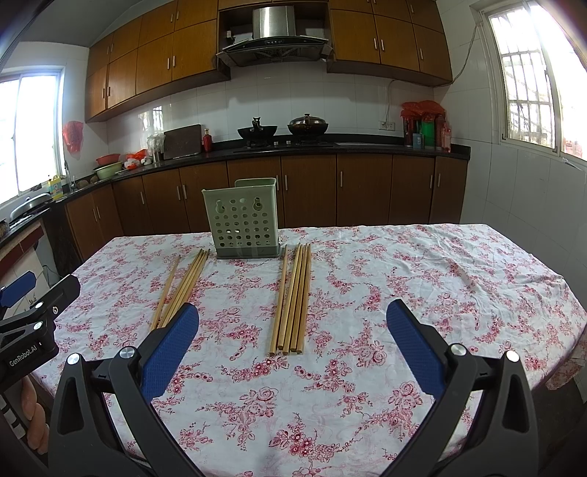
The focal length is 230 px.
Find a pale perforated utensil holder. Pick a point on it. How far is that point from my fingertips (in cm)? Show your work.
Where the fingertips would meet: at (295, 300), depth: about 12.9 cm
Pale perforated utensil holder: at (241, 212), depth: about 39.5 cm
Forward = object depth - fingertip depth = 39.5 - 12.9 = 26.6 cm
Right of the fingertips: about -9.3 cm
Down from the fingertips: about -8.2 cm
Total distance = sqrt(forward^2 + right^2 + down^2) = sqrt(26.6^2 + (-9.3)^2 + (-8.2)^2) = 29.3 cm
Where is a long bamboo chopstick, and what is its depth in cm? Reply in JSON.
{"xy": [284, 264], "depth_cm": 40.2}
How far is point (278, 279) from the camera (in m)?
0.37
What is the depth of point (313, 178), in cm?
150.2
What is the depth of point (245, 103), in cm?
175.5
